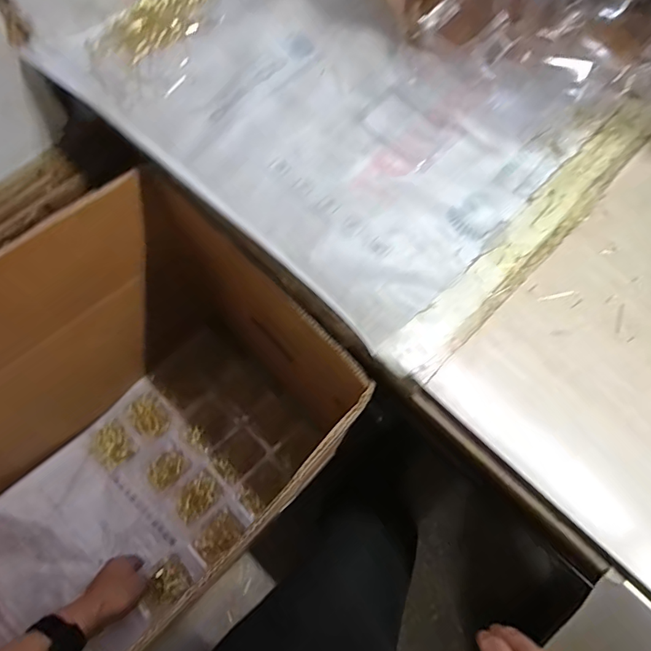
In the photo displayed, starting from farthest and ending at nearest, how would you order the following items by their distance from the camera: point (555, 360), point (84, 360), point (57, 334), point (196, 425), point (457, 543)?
point (457, 543) > point (196, 425) > point (84, 360) > point (57, 334) > point (555, 360)

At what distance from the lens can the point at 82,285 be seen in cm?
56.9

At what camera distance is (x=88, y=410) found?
0.765 meters

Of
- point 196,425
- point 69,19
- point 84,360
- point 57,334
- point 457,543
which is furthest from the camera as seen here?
point 457,543

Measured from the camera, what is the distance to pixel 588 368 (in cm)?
39.8

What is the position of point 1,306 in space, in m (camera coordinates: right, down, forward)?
(-0.332, -0.020, 0.504)

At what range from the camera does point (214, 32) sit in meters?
0.518

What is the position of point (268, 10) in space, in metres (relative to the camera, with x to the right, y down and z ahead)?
(-0.062, -0.337, 0.527)

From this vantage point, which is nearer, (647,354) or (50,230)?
(647,354)

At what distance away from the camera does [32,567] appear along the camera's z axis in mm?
719

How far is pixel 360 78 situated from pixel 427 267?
0.721ft

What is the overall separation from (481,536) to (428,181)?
834mm

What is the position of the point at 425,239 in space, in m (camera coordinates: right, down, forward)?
(0.089, -0.076, 0.436)

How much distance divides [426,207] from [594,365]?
195 millimetres

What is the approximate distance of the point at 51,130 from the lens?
1.864ft

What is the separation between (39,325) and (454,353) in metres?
0.466

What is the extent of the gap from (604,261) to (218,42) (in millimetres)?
436

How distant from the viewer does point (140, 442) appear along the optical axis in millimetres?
789

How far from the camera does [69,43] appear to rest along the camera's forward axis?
1.663 ft

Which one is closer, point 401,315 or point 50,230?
point 401,315

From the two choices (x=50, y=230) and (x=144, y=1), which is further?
(x=144, y=1)

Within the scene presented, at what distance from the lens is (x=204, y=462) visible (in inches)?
30.61

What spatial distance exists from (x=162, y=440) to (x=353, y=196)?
1.758 feet
